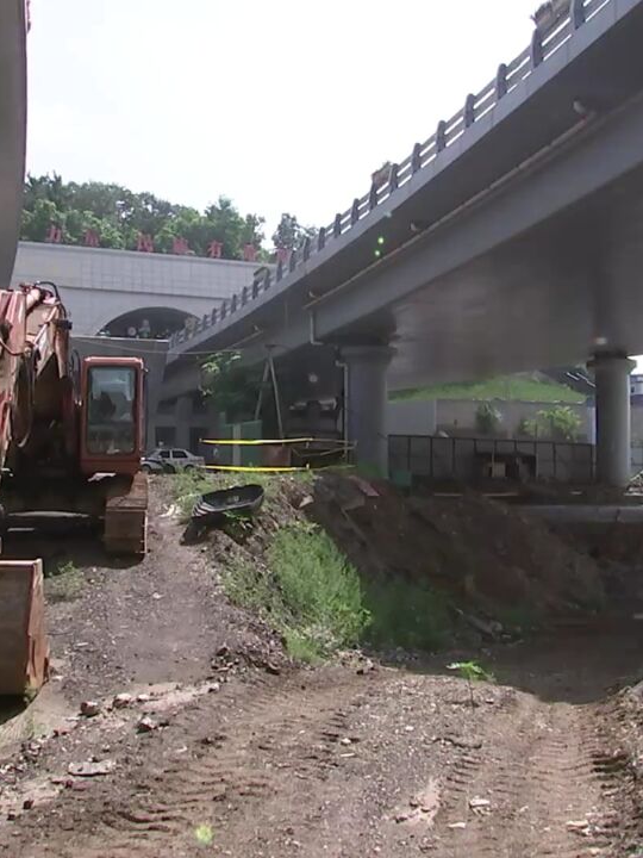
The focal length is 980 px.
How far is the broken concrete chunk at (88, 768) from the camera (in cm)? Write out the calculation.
Opposite edges: (67, 769), (114, 768)
Real span ≈ 37.3 cm
Apparent span = √((114 - 67)² + (769 - 768)²) = 47 px
Depth = focal length × real span / apparent span = 980 × 37.3 / 47 = 777.7 cm
